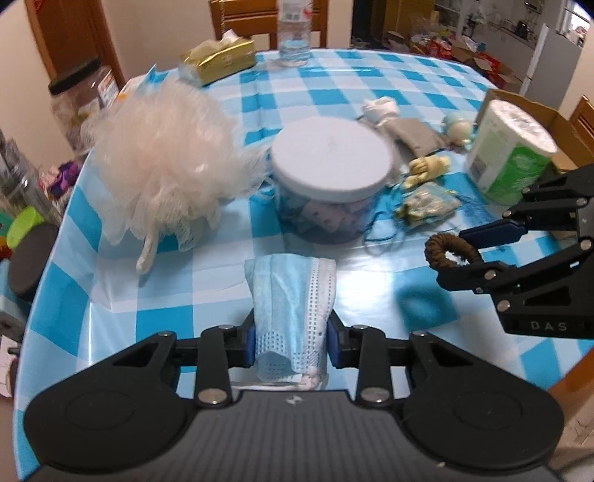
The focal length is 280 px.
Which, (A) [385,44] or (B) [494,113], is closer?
(B) [494,113]

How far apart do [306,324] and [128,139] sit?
0.170 meters

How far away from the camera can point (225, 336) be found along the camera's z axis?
0.099 m

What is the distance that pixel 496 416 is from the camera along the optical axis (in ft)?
0.133

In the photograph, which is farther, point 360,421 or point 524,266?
point 524,266

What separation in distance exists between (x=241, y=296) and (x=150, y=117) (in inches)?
6.01

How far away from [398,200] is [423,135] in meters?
0.111

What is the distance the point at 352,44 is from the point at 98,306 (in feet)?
11.298

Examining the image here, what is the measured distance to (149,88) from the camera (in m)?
0.431

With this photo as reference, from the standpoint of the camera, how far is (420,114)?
14.17 inches

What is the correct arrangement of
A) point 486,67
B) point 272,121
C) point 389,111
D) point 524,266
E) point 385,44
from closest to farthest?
point 524,266
point 389,111
point 272,121
point 486,67
point 385,44

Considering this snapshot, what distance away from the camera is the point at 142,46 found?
4.362 ft

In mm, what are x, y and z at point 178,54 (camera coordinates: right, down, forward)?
(-825, -1380, 1477)

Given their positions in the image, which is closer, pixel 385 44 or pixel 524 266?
pixel 524 266

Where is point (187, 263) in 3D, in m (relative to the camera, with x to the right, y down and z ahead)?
(-0.093, 0.013, 0.228)

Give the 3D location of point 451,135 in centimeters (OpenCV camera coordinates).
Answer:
(21.1, -15.1, 30.6)

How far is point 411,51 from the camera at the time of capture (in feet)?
8.337

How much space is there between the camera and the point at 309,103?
0.366m

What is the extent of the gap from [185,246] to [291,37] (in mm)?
432

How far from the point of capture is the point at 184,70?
40.3cm

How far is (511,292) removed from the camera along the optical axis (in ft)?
0.348

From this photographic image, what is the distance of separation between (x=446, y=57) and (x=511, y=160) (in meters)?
3.052

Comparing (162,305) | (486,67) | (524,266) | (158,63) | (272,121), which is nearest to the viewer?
(524,266)
